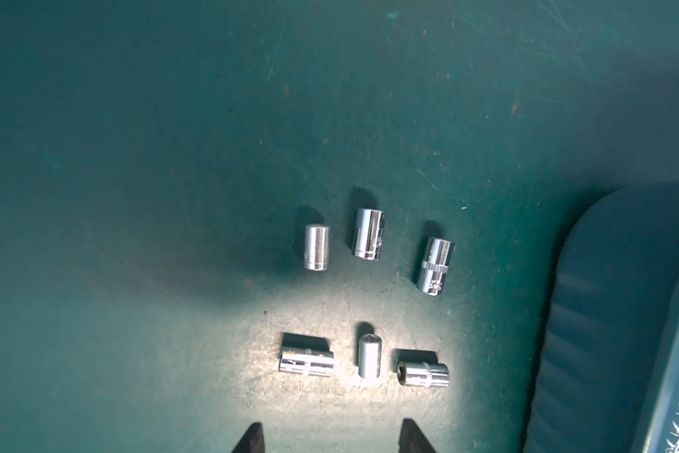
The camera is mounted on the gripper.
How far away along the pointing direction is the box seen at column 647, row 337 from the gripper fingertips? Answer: about 1.9 cm
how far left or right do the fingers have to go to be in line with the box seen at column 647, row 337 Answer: right by 11.4 cm
